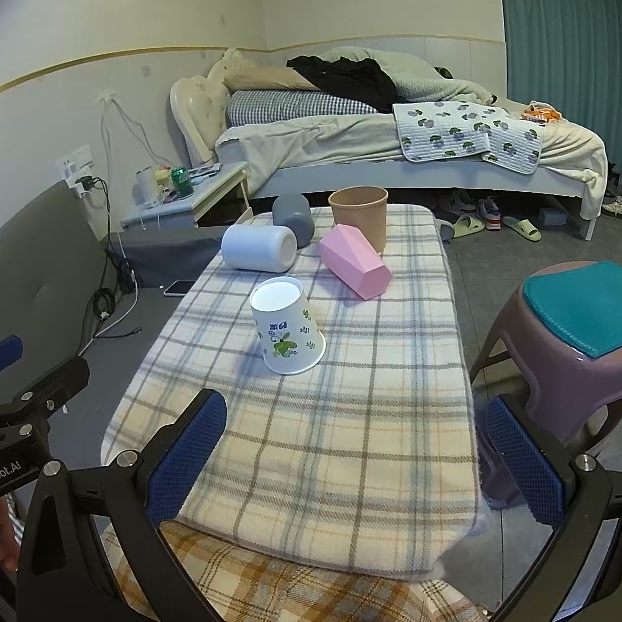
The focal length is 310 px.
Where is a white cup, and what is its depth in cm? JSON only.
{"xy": [294, 345], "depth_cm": 29.7}
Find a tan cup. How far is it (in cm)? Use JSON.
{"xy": [358, 207], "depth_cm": 41.6}
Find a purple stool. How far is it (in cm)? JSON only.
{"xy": [570, 384], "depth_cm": 35.7}
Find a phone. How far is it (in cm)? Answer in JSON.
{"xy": [172, 290], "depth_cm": 79.3}
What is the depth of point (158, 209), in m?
0.932
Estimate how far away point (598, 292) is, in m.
0.420
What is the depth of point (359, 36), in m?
1.940
